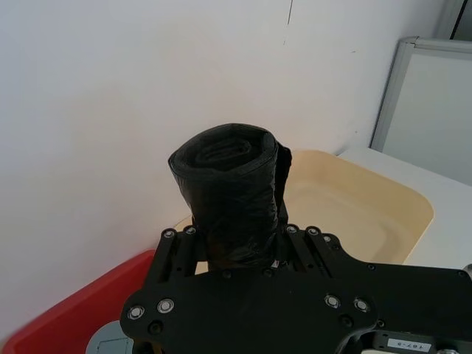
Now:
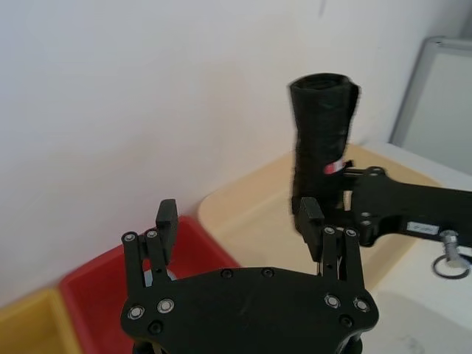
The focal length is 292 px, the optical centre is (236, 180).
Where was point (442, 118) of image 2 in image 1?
[421, 119]
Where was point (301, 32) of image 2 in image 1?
[268, 42]
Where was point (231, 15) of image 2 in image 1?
[185, 29]
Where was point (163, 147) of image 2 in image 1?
[118, 180]
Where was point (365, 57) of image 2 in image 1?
[339, 63]
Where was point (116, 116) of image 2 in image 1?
[55, 153]
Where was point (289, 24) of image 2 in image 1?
[254, 35]
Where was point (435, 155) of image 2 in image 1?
[416, 156]
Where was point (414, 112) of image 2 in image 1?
[392, 114]
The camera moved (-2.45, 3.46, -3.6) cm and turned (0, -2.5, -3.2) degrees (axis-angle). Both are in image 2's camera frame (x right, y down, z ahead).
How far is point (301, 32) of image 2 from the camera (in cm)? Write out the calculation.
In image 1: (268, 42)
Lens distortion: small
Corrected for the turn = (268, 42) rotated by (0, 2.5, 3.2) degrees = (289, 43)
Shift in x = 289 − 301 = -12 px
Pixels from centre = 289 − 236 = 53 px
Depth = (focal length × move right − pixels from centre × move ahead) / shift = (292 × (-2.45) − 53 × (-3.6)) / (-12) = (-715.4 − (-190.8)) / (-12) = -524.6 / (-12) = 43.7 cm
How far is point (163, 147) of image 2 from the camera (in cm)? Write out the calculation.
In image 1: (118, 180)
Lens distortion: small
Corrected for the turn = (118, 180) rotated by (0, 2.5, 3.2) degrees = (133, 174)
Shift in x = 133 − 163 = -30 px
Pixels from centre = 133 − 236 = -103 px
Depth = (focal length × move right − pixels from centre × move ahead) / shift = (292 × (-2.45) − (-103) × (-3.6)) / (-30) = (-715.4 − 370.8) / (-30) = -1086.2 / (-30) = 36.2 cm
